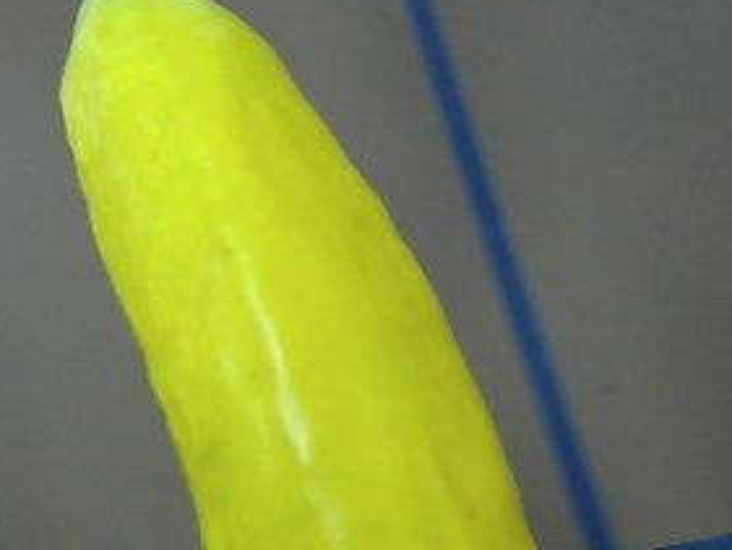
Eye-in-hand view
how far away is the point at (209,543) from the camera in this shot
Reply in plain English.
As far as I can tell, the point at (209,543) is 0.150 m from the camera.

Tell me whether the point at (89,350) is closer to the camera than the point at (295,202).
no

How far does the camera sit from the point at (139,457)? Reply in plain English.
The point at (139,457) has a depth from the camera of 0.492 m.

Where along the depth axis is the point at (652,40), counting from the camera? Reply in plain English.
The estimated depth of the point at (652,40) from the camera is 0.399 m.

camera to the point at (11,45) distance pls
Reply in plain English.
The camera is separated from the point at (11,45) by 0.516 m.

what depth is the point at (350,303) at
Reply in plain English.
From the lens, the point at (350,303) is about 0.148 m away.

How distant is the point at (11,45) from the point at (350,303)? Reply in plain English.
Taking depth into account, the point at (350,303) and the point at (11,45) are 0.412 m apart.

